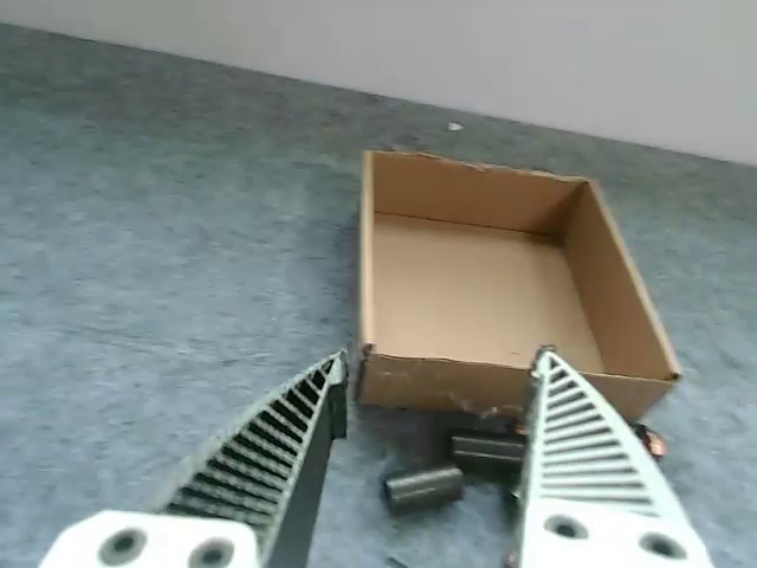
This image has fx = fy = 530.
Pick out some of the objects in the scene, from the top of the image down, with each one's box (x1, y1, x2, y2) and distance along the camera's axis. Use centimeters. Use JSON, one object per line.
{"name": "open cardboard box", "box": [357, 151, 679, 419], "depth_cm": 34.7}
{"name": "black cylinder", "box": [449, 431, 526, 476], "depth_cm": 25.2}
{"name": "black cylinder", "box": [383, 465, 464, 514], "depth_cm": 23.5}

